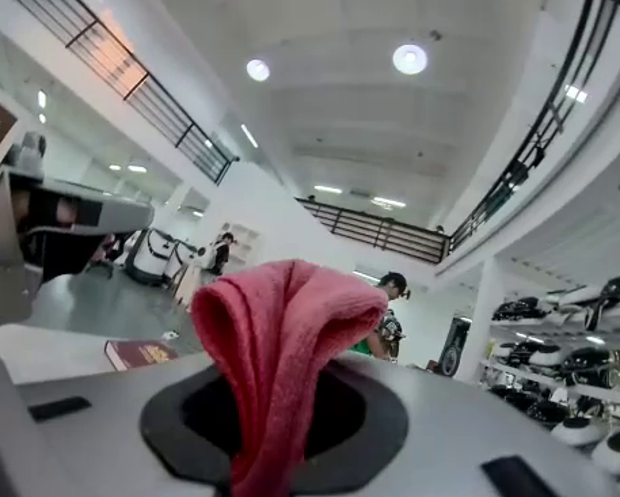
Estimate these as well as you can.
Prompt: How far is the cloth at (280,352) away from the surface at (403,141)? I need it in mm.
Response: around 5993 millimeters

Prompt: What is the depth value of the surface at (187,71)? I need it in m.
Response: around 2.964 meters

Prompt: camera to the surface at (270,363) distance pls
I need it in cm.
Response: around 7.2 centimeters

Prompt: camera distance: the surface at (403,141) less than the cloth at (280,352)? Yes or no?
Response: no

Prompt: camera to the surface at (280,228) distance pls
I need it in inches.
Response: around 157.5 inches

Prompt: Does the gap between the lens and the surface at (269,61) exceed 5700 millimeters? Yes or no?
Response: no

